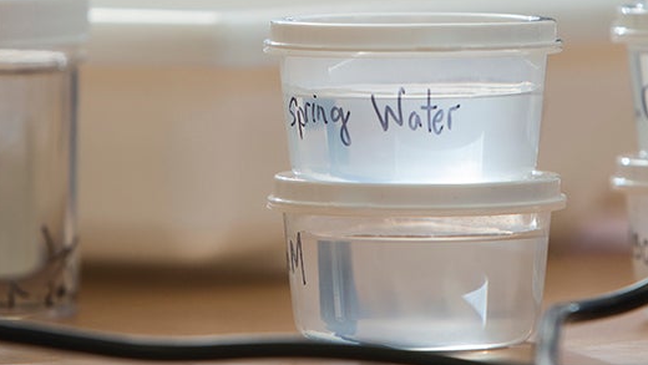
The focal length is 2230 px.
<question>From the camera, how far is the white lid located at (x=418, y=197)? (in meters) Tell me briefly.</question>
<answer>0.591 m.</answer>
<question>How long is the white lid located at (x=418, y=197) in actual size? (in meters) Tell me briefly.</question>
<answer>Estimated 0.079 m.</answer>
